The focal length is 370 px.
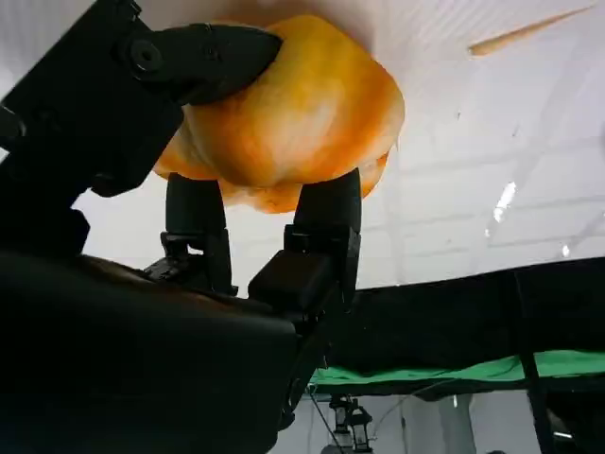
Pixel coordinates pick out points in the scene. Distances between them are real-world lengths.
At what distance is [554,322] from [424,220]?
559mm

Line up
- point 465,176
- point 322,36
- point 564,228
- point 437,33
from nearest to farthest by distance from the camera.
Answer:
1. point 322,36
2. point 437,33
3. point 465,176
4. point 564,228

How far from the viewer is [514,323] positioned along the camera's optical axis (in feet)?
2.262

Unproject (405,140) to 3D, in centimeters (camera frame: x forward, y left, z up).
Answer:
(20.1, -5.5, 4.9)

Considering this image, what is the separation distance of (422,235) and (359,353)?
498 mm

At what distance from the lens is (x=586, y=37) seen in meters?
0.147

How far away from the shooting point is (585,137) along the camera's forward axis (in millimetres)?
207

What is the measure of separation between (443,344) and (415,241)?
0.468 metres

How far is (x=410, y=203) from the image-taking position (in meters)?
0.268

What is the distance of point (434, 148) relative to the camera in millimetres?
208

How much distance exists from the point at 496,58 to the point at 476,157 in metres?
0.075

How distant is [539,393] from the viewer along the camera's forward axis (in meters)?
0.659

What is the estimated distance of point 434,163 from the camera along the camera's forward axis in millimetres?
222

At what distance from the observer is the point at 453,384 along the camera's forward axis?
3.044ft

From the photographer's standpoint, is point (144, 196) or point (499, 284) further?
point (499, 284)

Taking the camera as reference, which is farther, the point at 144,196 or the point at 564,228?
the point at 564,228

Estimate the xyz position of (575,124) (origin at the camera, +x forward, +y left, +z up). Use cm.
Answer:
(19.6, -14.5, 5.7)

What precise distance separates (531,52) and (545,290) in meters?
0.680

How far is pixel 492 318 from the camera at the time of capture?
0.706 m

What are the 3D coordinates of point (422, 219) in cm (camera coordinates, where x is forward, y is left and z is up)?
(29.1, -9.3, 0.9)

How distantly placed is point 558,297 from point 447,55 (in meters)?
0.708

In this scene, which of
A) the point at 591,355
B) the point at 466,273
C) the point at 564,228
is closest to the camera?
the point at 564,228

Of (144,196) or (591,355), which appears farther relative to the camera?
(591,355)
